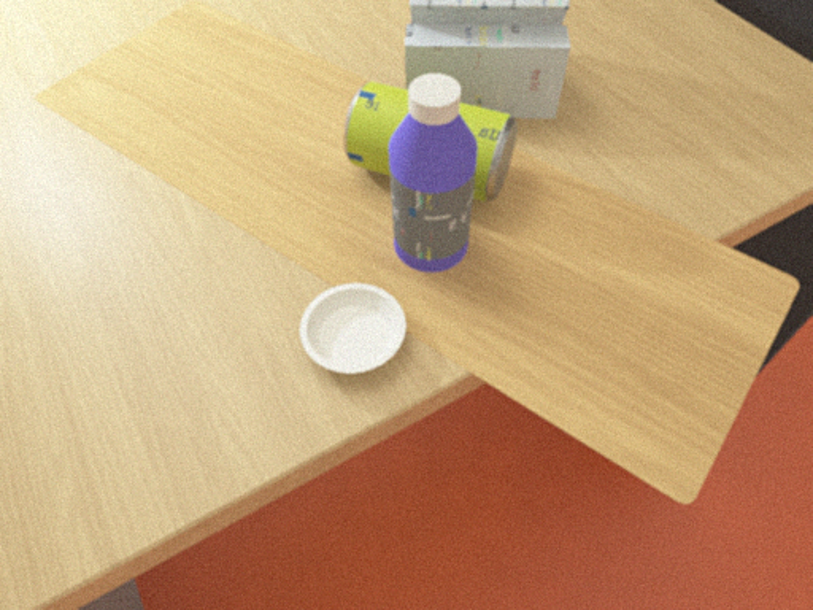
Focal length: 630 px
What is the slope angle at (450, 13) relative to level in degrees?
About 61 degrees
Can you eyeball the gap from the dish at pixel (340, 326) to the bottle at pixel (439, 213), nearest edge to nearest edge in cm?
About 4cm
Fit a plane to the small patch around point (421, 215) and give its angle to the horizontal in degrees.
About 90 degrees
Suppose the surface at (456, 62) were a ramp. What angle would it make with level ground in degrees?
About 90 degrees
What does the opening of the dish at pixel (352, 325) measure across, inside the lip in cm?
About 6cm
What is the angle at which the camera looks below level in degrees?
About 56 degrees
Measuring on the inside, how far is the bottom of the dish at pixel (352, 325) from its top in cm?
About 1cm
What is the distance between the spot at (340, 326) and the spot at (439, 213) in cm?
About 10cm
